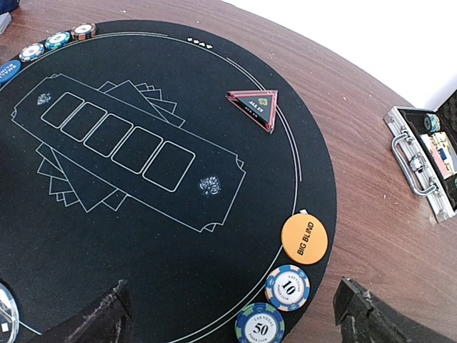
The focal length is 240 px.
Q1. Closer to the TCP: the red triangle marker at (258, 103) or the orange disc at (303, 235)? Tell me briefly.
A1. The orange disc is the closer one.

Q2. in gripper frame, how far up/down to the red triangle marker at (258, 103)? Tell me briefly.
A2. It's 47 mm up in the gripper's frame.

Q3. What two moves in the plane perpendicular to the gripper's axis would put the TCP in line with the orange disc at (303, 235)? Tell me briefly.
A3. Shift 64 mm right and 53 mm down.

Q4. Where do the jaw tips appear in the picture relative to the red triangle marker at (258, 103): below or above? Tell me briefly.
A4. The jaw tips appear below the red triangle marker at (258, 103) in the picture.

